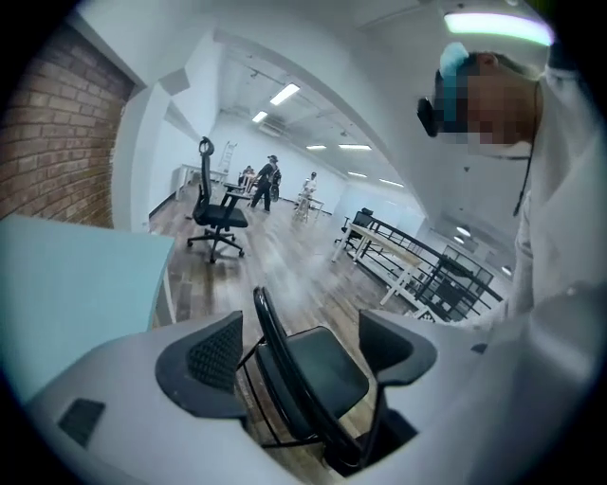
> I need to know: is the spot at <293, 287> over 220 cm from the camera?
Nope
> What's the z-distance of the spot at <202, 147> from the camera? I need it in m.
1.100 m
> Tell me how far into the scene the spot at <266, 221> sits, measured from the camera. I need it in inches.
133.0 in
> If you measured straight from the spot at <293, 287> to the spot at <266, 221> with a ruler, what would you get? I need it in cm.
222.0 cm
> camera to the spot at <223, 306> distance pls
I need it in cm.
99.5 cm
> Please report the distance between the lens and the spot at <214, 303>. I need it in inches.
38.7 in
